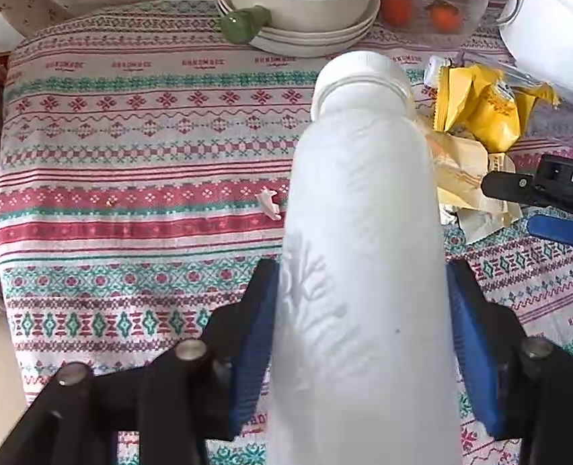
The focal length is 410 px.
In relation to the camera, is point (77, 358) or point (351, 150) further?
point (77, 358)

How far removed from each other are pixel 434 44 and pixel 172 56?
11.53 inches

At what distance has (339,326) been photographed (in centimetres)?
9.1

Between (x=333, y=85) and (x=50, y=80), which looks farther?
(x=50, y=80)

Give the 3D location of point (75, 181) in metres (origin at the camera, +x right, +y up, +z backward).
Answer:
(-0.163, 0.033, -0.287)

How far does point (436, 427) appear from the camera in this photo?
79 millimetres

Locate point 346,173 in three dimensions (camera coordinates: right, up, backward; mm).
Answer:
(16, 16, -112)

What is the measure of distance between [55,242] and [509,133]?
0.377 meters

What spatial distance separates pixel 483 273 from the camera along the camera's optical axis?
0.966ft

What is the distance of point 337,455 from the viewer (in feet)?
0.246

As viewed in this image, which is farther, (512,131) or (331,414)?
(512,131)

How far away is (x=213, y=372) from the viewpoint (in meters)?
0.080

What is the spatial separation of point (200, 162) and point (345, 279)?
0.240 meters

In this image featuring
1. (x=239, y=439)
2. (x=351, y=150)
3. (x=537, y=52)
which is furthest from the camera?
(x=537, y=52)

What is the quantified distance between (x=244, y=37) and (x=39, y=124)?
0.636ft

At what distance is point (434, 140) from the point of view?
0.309 meters

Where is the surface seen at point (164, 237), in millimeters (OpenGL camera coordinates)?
(-86, -5, -281)

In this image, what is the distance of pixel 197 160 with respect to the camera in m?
0.313

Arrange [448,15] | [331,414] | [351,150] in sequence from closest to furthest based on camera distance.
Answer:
[331,414] → [351,150] → [448,15]

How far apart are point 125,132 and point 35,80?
0.401ft

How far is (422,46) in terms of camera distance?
0.414 metres

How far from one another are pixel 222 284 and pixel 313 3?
0.793 ft

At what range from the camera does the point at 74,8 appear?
16.77 inches
